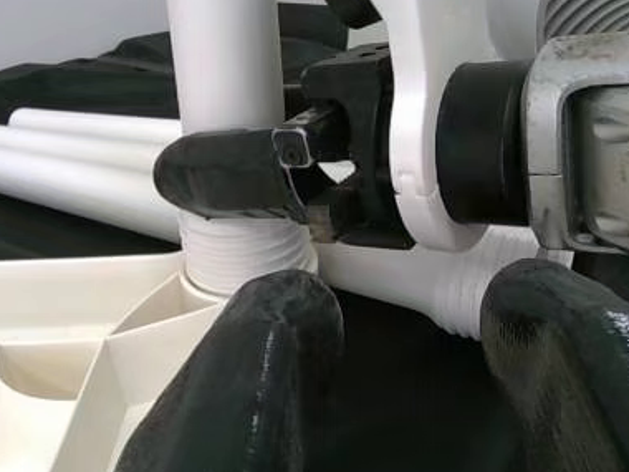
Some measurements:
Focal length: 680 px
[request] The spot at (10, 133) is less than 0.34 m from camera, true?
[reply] nope
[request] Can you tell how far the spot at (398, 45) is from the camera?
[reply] 182 mm from the camera.
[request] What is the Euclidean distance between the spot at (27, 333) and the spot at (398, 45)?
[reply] Around 190 mm, point to point.
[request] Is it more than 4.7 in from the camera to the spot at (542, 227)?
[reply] yep
